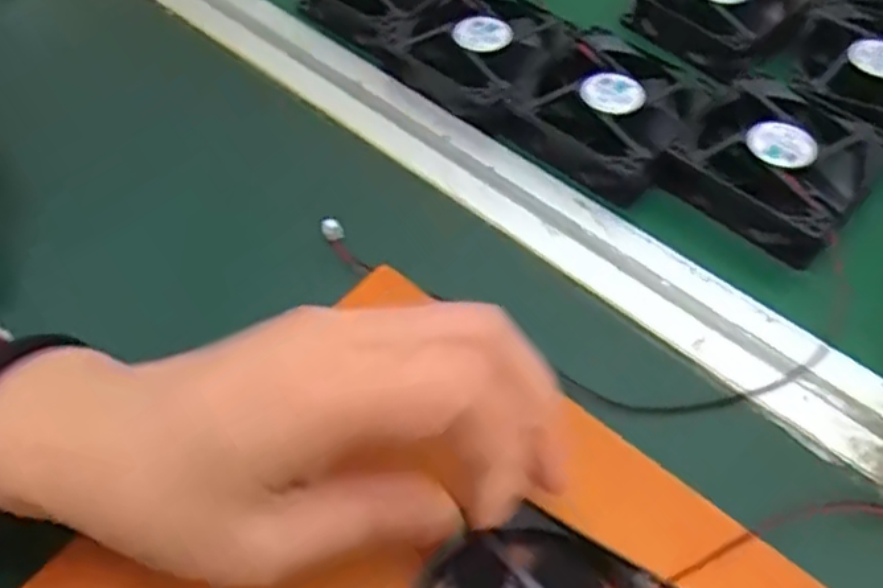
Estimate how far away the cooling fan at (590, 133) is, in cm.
41.5
